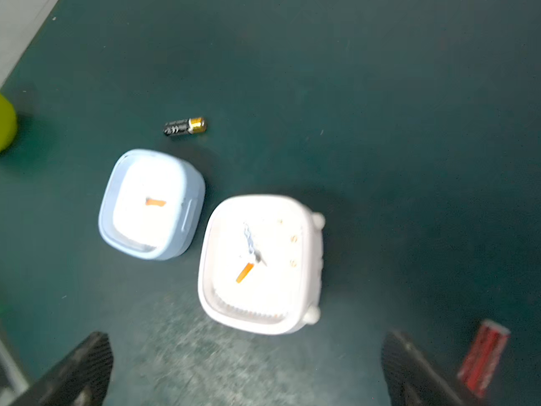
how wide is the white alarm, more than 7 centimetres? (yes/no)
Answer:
Yes
